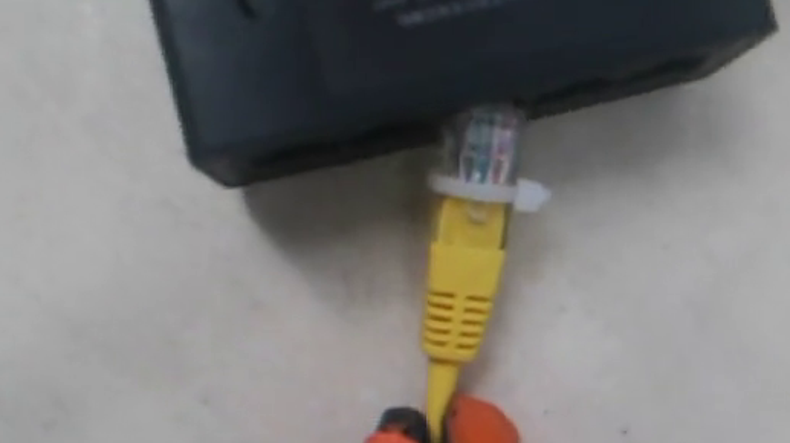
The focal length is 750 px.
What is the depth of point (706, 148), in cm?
13.0
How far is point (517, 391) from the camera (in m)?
0.13
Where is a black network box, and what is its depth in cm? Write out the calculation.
Pixel: (324, 45)
Edges: (165, 56), (737, 56)
Size in pixels = 737 − 165 = 572 px
Physical size ≈ 7.9 cm
Distance = focal length × physical size / size in pixels = 750 × 7.9 / 572 = 10.4 cm
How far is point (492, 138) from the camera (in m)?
0.10
